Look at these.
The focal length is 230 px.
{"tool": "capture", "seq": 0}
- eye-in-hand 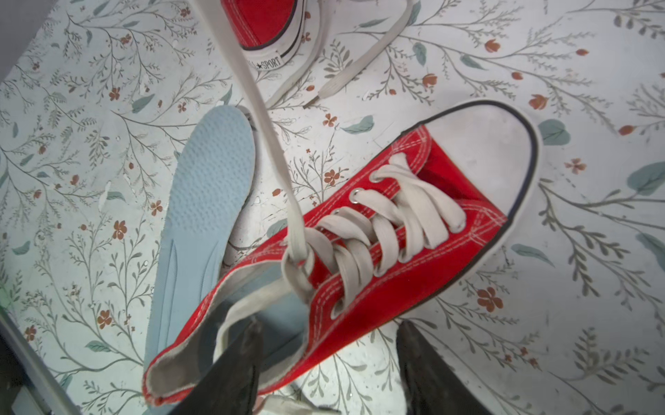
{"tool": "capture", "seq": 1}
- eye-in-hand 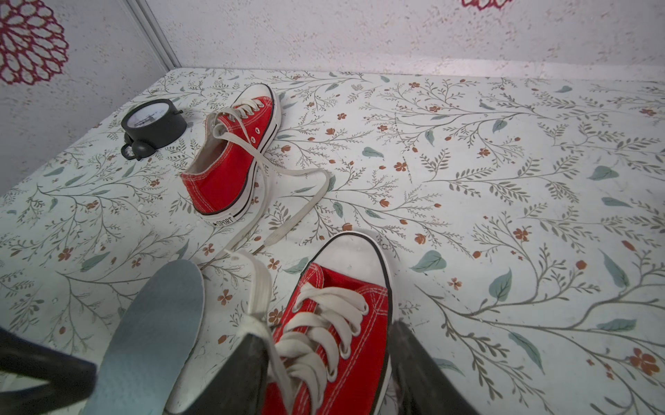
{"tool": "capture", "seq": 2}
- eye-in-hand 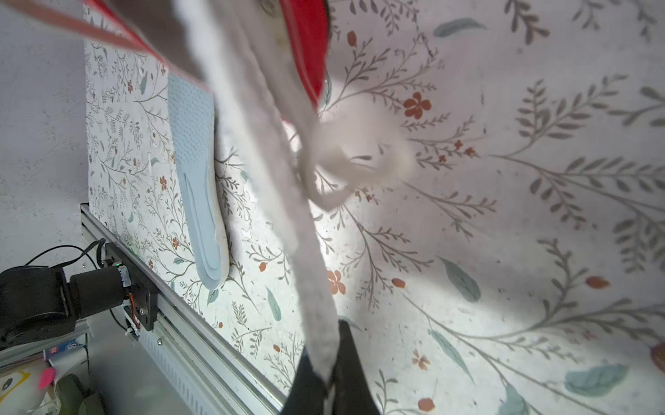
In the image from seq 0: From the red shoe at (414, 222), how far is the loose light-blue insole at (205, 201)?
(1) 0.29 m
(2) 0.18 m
2
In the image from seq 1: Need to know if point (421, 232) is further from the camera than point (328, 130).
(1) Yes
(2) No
2
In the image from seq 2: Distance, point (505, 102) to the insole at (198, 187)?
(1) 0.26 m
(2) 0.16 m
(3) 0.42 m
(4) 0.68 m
1
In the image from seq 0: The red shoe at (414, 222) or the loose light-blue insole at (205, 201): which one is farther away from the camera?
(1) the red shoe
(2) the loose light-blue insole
2
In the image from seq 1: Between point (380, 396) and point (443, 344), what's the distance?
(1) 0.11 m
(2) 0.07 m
2
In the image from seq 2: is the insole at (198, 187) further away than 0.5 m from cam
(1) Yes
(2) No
2
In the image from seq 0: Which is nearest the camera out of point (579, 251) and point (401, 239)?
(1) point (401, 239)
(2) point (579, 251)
1
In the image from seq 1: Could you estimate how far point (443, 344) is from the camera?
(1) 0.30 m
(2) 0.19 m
2
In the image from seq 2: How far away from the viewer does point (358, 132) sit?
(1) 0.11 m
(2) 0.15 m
2
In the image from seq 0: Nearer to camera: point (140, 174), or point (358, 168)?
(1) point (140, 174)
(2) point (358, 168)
2
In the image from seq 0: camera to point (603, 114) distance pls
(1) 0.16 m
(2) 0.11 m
1
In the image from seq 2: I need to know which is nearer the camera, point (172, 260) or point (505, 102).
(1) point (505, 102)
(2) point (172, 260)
1
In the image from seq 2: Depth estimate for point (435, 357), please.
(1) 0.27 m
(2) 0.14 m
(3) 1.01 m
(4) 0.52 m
2
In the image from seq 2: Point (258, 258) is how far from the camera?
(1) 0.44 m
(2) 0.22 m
2
